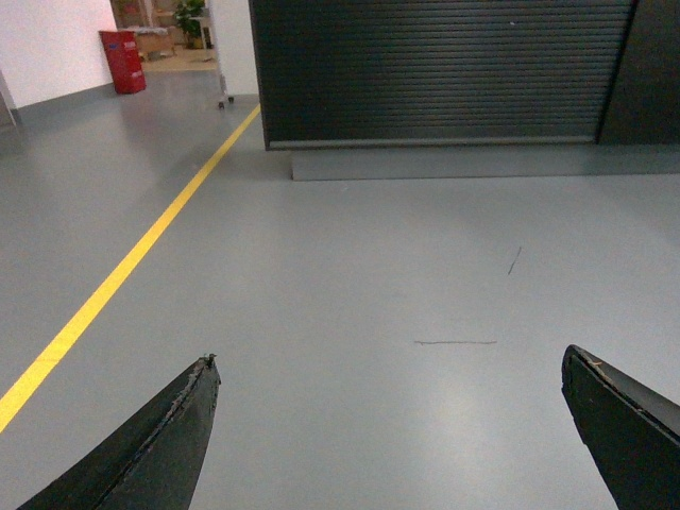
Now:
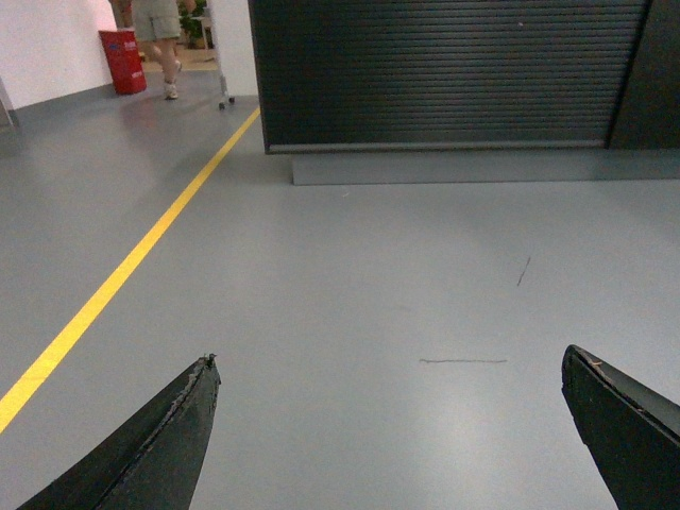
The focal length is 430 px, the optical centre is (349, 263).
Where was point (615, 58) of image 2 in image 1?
[604, 57]
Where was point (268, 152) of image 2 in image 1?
[268, 149]
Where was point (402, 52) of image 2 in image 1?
[398, 51]
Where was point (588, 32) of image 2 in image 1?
[577, 31]
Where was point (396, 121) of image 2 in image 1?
[393, 118]
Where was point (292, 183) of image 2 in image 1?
[292, 179]
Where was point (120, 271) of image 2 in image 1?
[126, 262]
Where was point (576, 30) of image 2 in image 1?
[566, 29]
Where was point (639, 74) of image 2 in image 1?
[627, 72]
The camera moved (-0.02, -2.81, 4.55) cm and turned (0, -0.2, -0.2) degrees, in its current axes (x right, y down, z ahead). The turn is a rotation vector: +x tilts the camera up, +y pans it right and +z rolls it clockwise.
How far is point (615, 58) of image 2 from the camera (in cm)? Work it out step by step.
In image 1: (604, 57)
Lens distortion: small
With the camera's turn undone = (604, 57) rotated by (0, 0.2, 0.2) degrees = (607, 57)
Disparity in x = 607 - 615 = -8 px, too small to triangulate
Estimated depth ≈ 153.2 cm
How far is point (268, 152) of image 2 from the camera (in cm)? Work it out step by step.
In image 1: (268, 149)
Lens distortion: small
With the camera's turn undone = (268, 149) rotated by (0, 0.2, 0.2) degrees = (270, 149)
Disparity in y = 149 - 152 = -3 px, too small to triangulate
Estimated depth ≈ 168.4 cm
